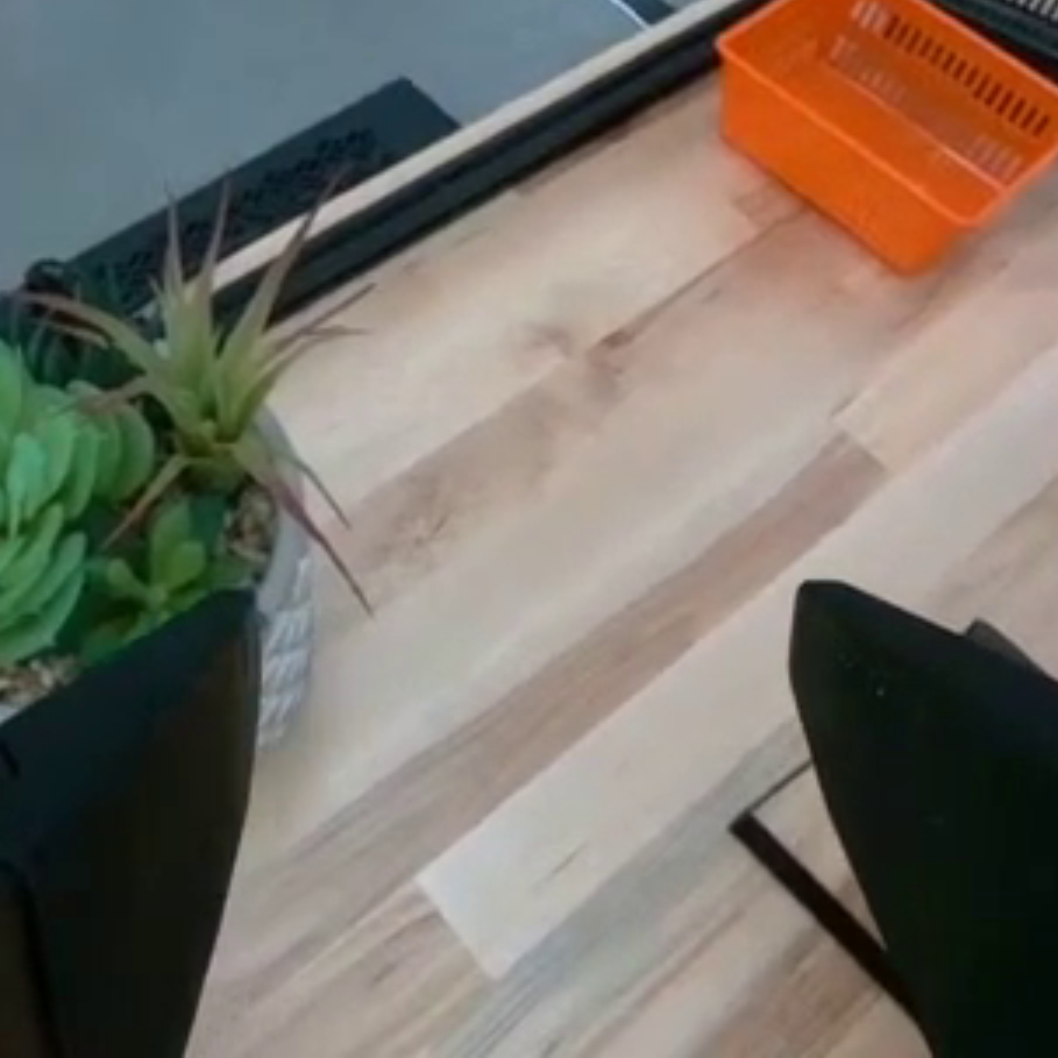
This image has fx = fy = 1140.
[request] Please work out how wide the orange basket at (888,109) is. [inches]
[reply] I'd say 6.1 in.
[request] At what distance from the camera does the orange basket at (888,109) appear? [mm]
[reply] The orange basket at (888,109) sits about 595 mm away.
